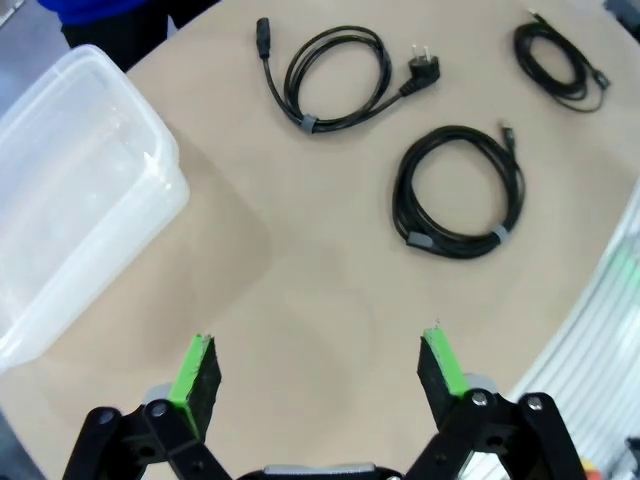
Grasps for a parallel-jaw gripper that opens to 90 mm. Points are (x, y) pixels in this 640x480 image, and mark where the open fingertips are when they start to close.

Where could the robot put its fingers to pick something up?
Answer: [[296, 39], [336, 57]]

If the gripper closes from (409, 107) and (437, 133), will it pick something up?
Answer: No

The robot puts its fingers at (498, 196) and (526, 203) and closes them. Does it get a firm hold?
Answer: Yes

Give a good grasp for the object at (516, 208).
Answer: [[410, 132], [437, 161]]

